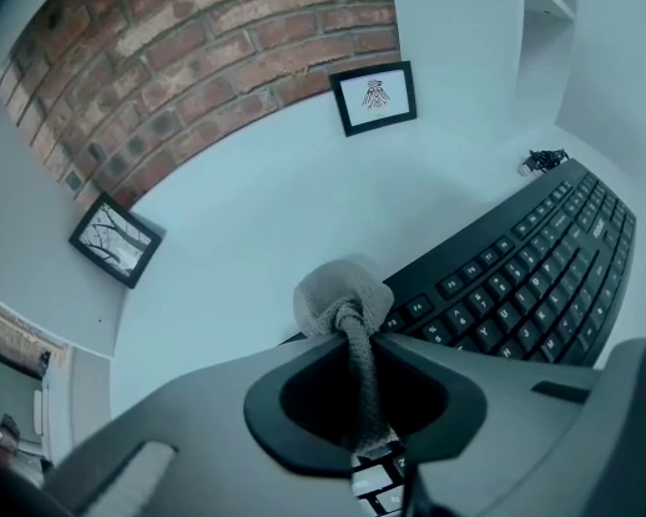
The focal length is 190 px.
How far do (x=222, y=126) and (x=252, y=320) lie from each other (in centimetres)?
37.1

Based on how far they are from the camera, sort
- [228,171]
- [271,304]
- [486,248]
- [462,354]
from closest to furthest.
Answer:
1. [462,354]
2. [486,248]
3. [271,304]
4. [228,171]

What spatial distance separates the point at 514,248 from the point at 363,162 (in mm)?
218

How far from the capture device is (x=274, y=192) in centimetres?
27.2

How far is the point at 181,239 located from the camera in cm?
30.1

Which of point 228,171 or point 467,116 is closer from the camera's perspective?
point 467,116

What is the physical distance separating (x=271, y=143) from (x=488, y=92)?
35.7 centimetres

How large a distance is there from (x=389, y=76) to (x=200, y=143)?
0.387 meters

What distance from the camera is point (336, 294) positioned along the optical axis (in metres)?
0.119

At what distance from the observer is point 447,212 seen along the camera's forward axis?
6.33 inches

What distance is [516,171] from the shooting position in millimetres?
151

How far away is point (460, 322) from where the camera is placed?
0.096 metres

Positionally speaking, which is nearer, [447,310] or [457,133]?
[447,310]

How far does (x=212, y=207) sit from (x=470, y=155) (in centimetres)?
42.9

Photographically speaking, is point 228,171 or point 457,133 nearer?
point 457,133

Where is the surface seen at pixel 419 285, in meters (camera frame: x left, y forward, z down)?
(-0.064, 0.117, 0.020)

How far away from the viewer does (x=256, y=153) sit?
309 millimetres

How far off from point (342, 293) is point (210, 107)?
413 mm

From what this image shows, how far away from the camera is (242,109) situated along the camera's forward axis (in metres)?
0.299

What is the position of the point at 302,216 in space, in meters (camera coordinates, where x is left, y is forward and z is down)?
(0.025, 0.224, -0.050)

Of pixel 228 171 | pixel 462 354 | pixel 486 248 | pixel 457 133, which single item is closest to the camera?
pixel 462 354

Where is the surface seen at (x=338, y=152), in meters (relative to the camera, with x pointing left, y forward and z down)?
(-0.022, 0.284, -0.175)

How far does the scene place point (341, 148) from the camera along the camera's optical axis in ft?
0.948
